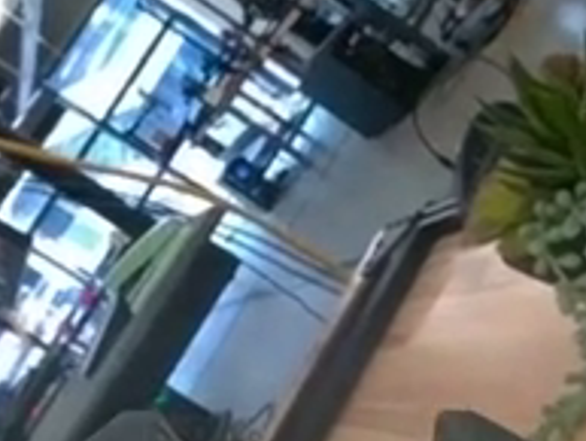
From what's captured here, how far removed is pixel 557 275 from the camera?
0.477 m

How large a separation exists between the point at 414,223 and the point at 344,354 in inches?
5.08

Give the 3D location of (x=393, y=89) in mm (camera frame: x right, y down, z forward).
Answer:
(447, -594, 4597)

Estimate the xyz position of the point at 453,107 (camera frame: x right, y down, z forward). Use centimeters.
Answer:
(65.5, -46.1, 416.9)

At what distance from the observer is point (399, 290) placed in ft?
2.710

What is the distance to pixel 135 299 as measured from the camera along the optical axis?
1.140 m

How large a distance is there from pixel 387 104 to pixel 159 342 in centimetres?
367.0

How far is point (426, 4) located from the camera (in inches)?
173.01

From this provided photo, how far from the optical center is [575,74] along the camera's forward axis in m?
0.471

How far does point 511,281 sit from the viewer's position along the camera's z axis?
2.128 feet

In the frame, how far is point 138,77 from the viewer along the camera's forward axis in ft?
15.454

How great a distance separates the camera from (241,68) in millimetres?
4661

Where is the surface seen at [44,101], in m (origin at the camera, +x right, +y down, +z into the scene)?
(-1.211, -0.571, 4.716)

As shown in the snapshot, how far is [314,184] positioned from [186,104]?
738 mm

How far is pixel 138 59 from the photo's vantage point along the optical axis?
4693 mm
